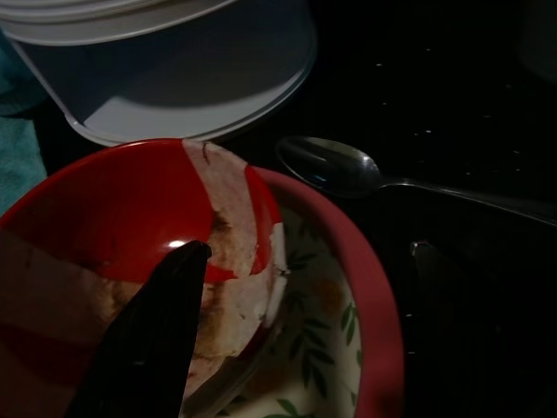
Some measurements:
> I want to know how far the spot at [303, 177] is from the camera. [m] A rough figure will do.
0.23 m, roughly.
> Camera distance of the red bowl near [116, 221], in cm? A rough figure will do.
It's 19 cm away.
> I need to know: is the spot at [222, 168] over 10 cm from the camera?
Yes.
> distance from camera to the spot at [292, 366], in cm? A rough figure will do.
Looks like 16 cm.
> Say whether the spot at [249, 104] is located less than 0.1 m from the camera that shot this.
No.
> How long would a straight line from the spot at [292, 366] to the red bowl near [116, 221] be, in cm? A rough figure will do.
Best guess: 11 cm.
